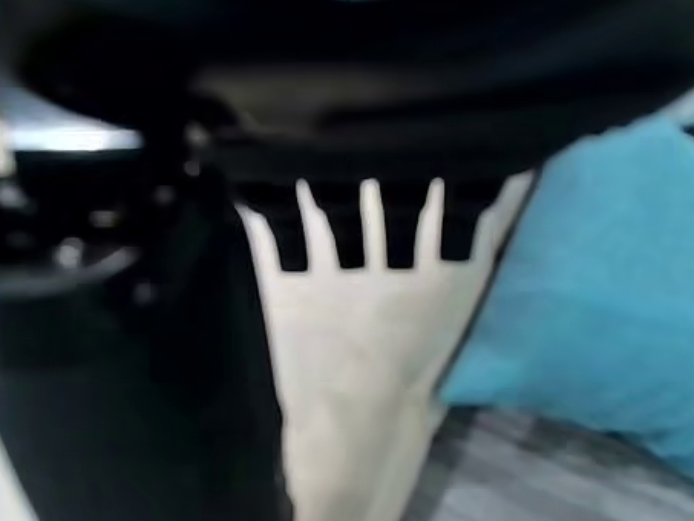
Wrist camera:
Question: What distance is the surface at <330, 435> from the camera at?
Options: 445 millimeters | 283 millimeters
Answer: 283 millimeters

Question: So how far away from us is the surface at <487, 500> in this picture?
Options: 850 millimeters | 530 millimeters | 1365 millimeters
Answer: 530 millimeters

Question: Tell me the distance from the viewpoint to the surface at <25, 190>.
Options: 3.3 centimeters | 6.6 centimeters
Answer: 6.6 centimeters

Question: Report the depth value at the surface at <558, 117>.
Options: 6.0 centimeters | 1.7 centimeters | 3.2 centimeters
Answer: 6.0 centimeters

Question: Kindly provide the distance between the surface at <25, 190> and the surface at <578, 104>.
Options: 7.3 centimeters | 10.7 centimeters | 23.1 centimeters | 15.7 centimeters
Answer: 7.3 centimeters

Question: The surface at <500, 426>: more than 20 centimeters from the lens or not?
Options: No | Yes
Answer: Yes

